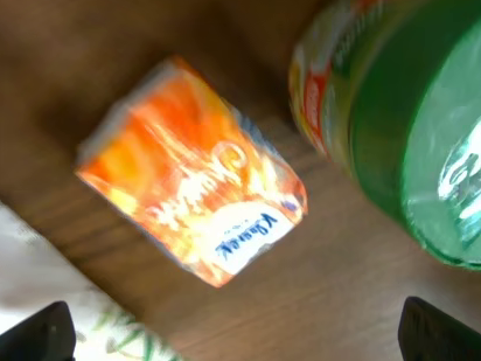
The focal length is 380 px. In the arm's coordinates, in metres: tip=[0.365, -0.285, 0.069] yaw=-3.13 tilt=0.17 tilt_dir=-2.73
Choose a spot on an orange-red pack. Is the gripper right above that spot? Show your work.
Orange-red pack: at (180, 160)
Where the gripper would land: (216, 223)
Gap right in the image ≈ -0.013 m
Gap up in the image ≈ 0.026 m
Image right, in the arm's axes = (cos(yaw), sin(yaw)) = (cos(-3.13), sin(-3.13)) = (-1.000, -0.012)
Image up, in the arm's axes = (-sin(yaw), cos(yaw)) = (0.012, -1.000)
Move = gap right × image right + gap up × image up = -0.013 × (-1.000, -0.012) + 0.026 × (0.012, -1.000) = (0.013, -0.026) m
Goal = tip + move = (0.365, -0.285) + (0.013, -0.026) = (0.378, -0.311) m
Distance to move = √(0.013² + (-0.026)²) = 0.029 m
Lined up (within 0.02 m)? 0.029 ≥ 0.02, so no
